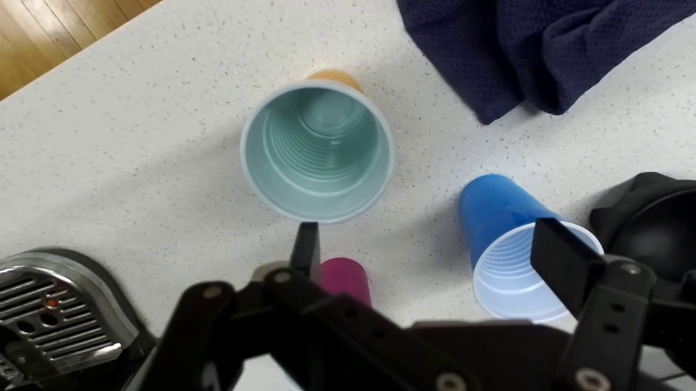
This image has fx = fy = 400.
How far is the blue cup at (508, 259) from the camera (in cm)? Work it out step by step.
Physical size ~ 8.7 cm
Endpoints: (479, 304), (544, 206)
Apparent size = sqrt((544 - 479)**2 + (304 - 206)**2) = 118 px
Depth = focal length * physical size / apparent size = 400 * 8.7 / 118 = 29.5 cm
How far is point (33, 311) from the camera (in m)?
0.411
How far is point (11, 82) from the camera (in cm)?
117.3
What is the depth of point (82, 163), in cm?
37.7
